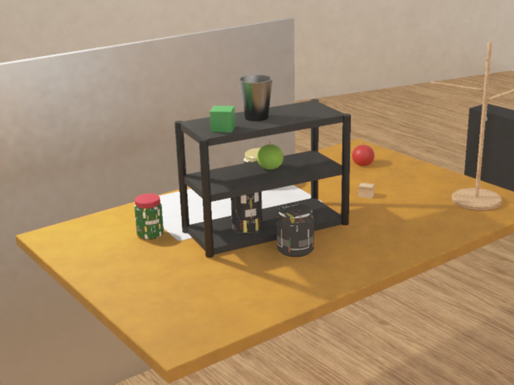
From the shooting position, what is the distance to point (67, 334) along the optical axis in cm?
251.1

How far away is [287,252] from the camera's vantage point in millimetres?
1780

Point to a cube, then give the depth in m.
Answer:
(222, 119), 1.725 m

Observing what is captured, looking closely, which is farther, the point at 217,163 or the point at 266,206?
the point at 217,163

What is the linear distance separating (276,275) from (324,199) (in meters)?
0.443

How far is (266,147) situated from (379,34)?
4.404 meters

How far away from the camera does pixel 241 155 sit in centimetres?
272.5

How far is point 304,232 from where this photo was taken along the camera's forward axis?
69.31 inches

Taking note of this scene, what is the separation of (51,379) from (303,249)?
1.170 meters

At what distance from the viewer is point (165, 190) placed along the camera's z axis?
8.449 feet

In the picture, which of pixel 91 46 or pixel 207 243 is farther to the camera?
pixel 91 46

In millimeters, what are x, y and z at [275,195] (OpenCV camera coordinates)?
(49, 8, 2127)

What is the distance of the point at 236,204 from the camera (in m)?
1.836

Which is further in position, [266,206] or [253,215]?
[266,206]

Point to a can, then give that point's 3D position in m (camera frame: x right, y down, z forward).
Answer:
[246, 213], at (-0.023, 0.050, 1.837)

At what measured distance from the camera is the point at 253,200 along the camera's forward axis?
1829 mm

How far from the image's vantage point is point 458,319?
3.009m

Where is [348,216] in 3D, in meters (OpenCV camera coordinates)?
(0.223, 0.058, 1.927)

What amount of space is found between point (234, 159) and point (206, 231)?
0.966 m
